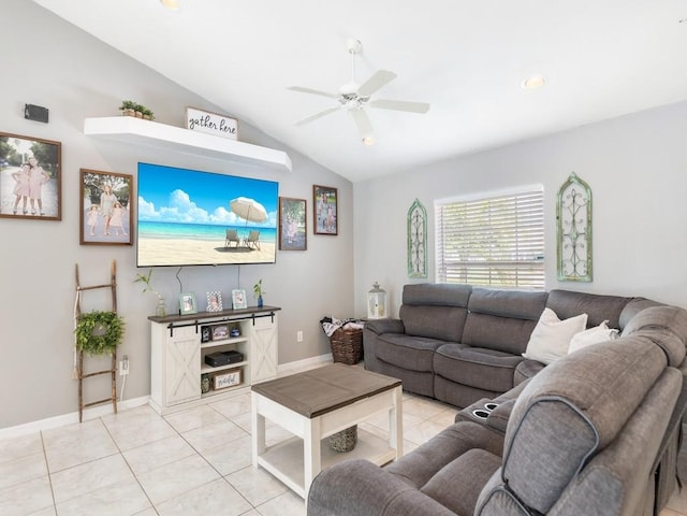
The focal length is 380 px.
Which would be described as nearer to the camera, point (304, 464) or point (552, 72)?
point (304, 464)

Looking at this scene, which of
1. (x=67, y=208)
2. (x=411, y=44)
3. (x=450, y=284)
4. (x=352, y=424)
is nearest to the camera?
(x=352, y=424)

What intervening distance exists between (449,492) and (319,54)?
9.50 feet

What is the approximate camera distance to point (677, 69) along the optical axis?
2.53 m

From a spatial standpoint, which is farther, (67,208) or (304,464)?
(67,208)

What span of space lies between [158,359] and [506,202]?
3.63 metres

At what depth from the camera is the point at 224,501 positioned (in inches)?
82.7

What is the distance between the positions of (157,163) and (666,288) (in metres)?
4.41

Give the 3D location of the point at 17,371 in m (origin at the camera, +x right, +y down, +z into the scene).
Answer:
(-2.52, 0.88, 2.95)

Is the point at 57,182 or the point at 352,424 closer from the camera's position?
the point at 352,424

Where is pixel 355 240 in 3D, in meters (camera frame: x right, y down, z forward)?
(0.17, -0.25, 5.34)

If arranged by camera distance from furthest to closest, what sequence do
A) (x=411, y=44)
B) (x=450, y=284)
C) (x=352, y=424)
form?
(x=450, y=284), (x=411, y=44), (x=352, y=424)

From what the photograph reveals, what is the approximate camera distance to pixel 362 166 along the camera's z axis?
4.77 metres

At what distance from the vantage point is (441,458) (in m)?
1.63

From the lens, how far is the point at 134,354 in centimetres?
350

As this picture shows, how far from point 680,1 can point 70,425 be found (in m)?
4.99

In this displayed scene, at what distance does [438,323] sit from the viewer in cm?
388

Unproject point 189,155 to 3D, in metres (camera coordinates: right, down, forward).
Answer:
(-1.54, -1.03, 3.81)

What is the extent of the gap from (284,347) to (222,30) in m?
3.26

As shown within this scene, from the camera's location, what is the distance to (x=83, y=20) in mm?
3133

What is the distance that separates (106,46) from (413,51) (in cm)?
271

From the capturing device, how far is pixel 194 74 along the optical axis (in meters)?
3.53

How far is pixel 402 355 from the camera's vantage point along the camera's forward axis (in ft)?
11.9
